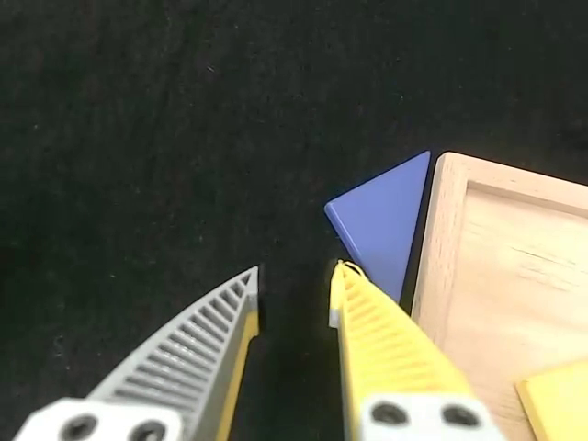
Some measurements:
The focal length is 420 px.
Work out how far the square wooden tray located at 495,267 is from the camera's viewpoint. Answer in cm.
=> 16.1 cm
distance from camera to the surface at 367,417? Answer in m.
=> 0.075 m
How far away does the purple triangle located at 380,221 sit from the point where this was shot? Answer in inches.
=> 6.1 in
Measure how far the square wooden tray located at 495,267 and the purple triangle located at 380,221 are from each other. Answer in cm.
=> 4.9 cm
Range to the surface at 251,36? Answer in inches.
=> 6.9 in
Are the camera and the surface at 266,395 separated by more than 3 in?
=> Yes
